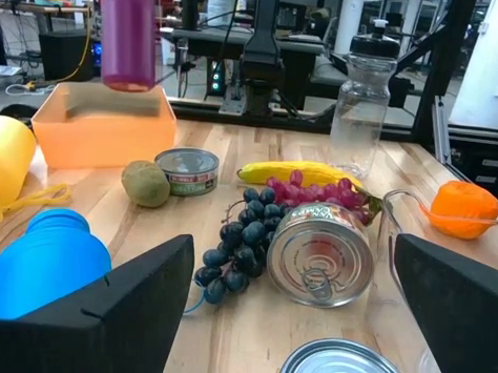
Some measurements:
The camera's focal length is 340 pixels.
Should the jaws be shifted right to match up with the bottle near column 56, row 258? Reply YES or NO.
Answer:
NO
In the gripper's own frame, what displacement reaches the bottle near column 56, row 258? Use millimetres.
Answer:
141 mm to the left; 59 mm down; 86 mm forward
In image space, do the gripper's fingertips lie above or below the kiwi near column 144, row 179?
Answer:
below
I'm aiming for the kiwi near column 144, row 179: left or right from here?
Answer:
left
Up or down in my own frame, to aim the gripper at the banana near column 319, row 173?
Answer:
down
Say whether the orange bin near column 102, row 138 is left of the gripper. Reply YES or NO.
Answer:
YES
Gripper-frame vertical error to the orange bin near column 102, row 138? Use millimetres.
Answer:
40 mm down
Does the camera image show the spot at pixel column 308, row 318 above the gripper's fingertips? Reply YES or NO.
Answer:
NO
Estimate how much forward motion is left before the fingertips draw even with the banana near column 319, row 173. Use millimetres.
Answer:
about 348 mm
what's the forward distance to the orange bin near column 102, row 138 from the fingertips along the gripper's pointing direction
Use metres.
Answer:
about 0.364 m
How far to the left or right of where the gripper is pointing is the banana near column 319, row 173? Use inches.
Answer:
2.5 in to the right
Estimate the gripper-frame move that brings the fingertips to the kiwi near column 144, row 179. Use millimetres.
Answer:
150 mm to the left; 68 mm down; 272 mm forward
